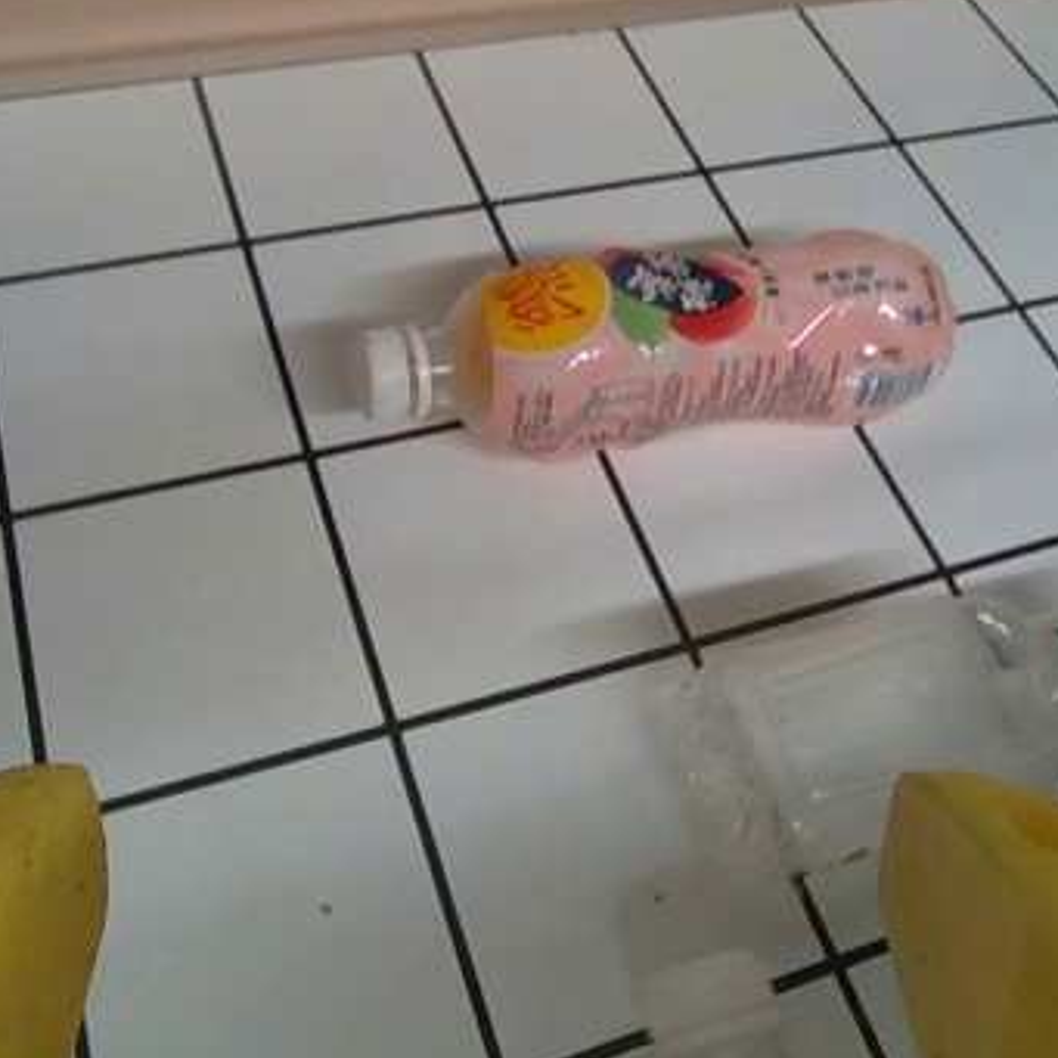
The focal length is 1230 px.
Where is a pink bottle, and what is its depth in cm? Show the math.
Location: (696, 345)
Opposite edges: (358, 382), (953, 309)
Size in the image = √((953 - 358)² + (382 - 309)²) = 599 px
Physical size ≈ 20.6 cm
Depth = focal length · physical size / size in the image = 1230 · 20.6 / 599 = 42.3 cm
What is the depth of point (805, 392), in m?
0.421
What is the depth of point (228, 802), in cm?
34.8
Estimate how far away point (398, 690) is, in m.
0.374
